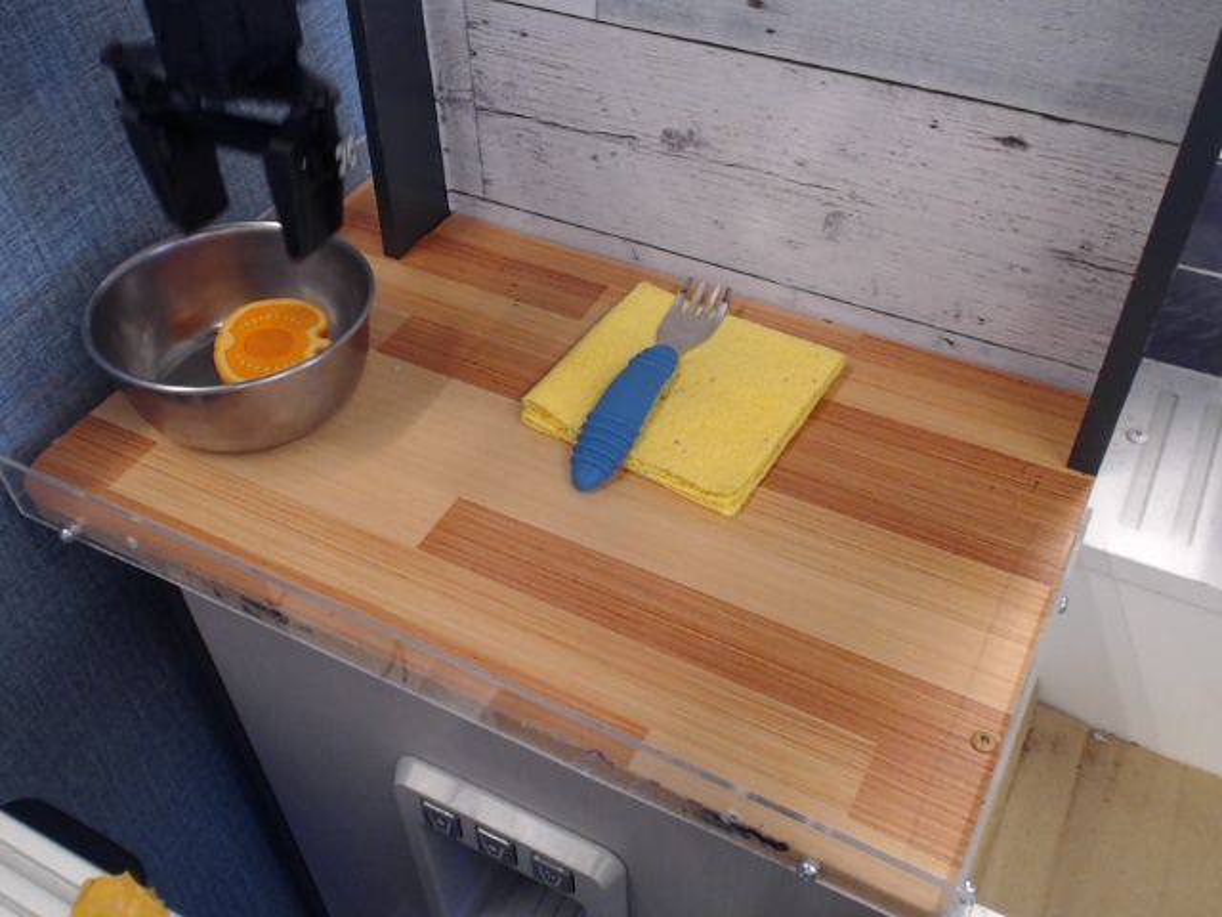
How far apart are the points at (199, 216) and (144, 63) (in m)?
0.06
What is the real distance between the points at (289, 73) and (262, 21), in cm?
1.9
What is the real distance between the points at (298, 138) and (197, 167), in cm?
7.2
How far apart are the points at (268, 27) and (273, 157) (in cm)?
4.7
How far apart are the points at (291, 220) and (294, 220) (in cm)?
0.2
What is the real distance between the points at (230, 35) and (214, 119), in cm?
3.9
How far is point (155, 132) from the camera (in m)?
0.43
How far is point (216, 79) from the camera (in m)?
0.40
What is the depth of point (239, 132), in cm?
41.8
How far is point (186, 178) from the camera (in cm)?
44.8
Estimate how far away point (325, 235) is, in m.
0.45
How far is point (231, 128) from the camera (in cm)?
41.9
